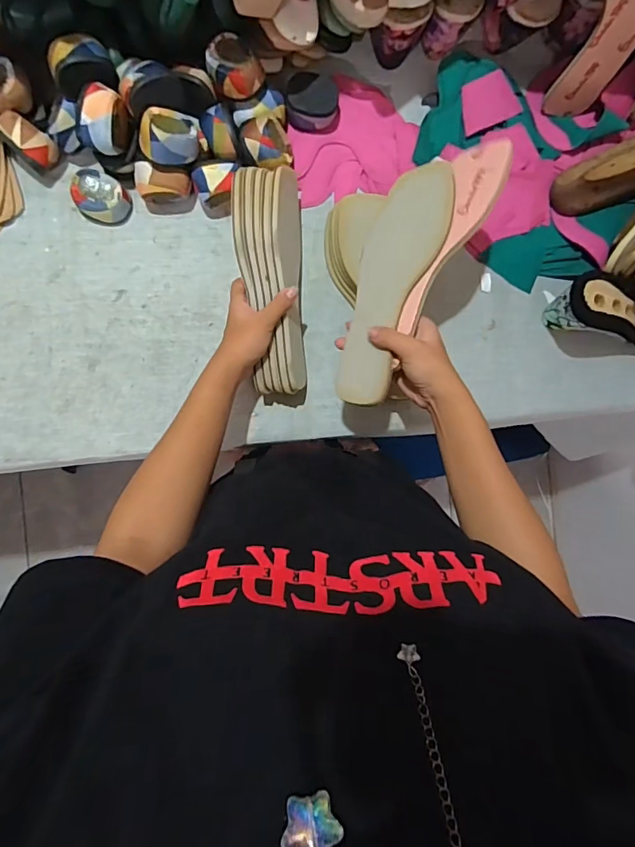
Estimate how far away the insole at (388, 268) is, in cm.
46.5
